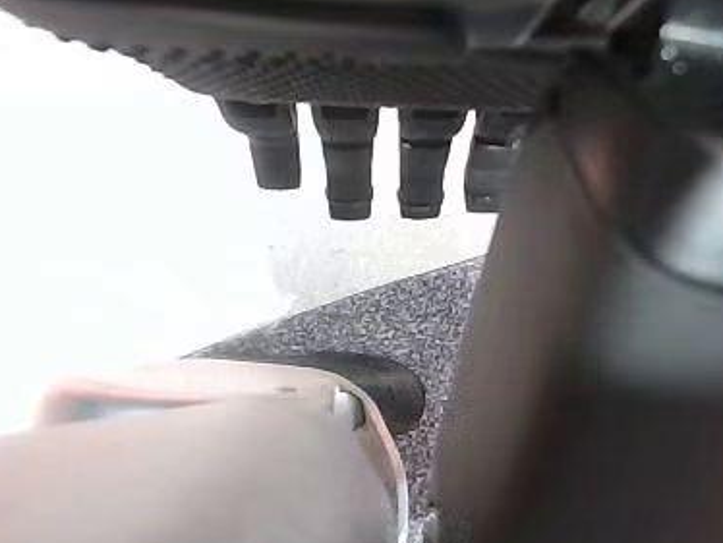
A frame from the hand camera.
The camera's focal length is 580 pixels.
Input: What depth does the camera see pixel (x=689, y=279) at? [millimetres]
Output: 59mm
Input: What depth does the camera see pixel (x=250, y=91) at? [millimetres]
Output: 88mm
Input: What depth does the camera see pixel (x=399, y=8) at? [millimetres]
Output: 62mm
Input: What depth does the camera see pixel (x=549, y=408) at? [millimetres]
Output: 72mm
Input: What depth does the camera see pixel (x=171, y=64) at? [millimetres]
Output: 82mm
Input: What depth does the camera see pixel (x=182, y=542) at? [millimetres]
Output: 88mm
